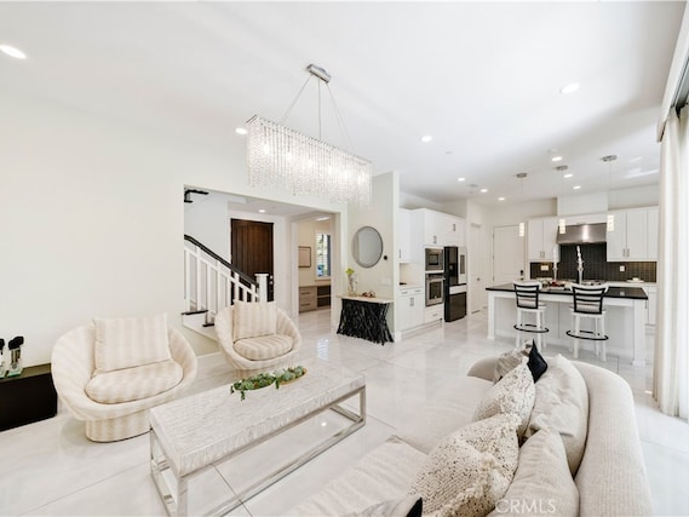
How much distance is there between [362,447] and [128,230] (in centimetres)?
317

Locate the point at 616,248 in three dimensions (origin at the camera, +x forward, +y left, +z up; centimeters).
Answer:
(581, -576, 20)

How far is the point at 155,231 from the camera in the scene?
11.1 ft

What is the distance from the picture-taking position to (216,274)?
426 cm

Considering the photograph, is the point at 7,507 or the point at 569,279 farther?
the point at 569,279

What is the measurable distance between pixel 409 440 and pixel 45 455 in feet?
8.32

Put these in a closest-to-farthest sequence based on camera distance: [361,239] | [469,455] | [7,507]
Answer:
[469,455], [7,507], [361,239]

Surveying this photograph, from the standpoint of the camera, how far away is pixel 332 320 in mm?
5749

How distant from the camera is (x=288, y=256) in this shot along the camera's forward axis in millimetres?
7090

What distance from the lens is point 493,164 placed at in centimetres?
444

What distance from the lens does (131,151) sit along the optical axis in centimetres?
325

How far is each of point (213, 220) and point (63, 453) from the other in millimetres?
3582

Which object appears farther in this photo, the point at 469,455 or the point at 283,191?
the point at 283,191

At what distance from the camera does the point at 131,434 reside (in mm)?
2322

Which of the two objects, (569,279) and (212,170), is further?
(569,279)

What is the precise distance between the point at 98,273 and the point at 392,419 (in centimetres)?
321

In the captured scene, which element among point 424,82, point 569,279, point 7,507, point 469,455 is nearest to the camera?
point 469,455

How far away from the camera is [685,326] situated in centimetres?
226

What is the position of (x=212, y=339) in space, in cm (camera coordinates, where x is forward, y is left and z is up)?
(387, 171, -106)

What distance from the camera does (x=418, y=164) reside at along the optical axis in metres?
4.48

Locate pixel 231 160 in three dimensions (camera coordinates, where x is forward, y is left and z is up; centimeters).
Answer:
(398, 150, 132)

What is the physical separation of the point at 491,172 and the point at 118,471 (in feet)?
18.8

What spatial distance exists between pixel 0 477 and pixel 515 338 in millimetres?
5807
